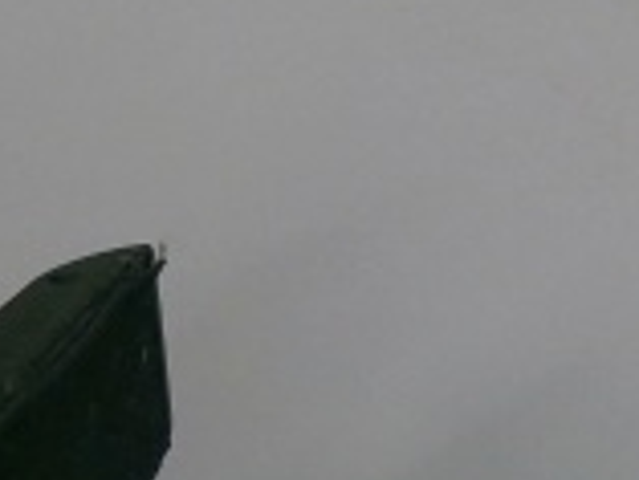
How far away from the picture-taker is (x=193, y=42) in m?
0.291

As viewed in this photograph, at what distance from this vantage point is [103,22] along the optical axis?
0.990 ft

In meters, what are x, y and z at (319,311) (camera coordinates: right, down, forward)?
(0.001, 0.017, 0.216)

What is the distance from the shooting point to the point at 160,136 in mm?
262

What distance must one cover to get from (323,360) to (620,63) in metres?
0.144

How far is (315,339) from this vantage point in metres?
0.211

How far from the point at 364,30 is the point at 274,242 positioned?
3.76 inches

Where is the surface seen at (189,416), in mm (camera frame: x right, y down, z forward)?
(-28, 39, 199)

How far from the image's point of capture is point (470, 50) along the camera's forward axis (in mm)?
282

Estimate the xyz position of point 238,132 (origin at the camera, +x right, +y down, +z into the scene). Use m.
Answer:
(-0.023, -0.031, 0.261)

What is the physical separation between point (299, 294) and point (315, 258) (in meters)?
0.012

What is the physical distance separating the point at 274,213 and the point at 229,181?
1.8 cm

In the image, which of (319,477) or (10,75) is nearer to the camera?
(319,477)

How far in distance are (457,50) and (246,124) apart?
0.241 feet

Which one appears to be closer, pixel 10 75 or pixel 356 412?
pixel 356 412

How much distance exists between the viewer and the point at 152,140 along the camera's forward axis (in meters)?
0.261

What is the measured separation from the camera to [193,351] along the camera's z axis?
0.210 m

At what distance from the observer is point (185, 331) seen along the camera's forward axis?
8.45 inches

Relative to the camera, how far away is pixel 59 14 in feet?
1.005

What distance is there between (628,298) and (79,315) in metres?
0.162

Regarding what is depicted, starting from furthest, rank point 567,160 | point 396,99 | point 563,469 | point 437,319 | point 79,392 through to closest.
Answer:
1. point 396,99
2. point 567,160
3. point 437,319
4. point 563,469
5. point 79,392

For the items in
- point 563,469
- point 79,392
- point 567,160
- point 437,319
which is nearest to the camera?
point 79,392

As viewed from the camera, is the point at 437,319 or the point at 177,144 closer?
the point at 437,319
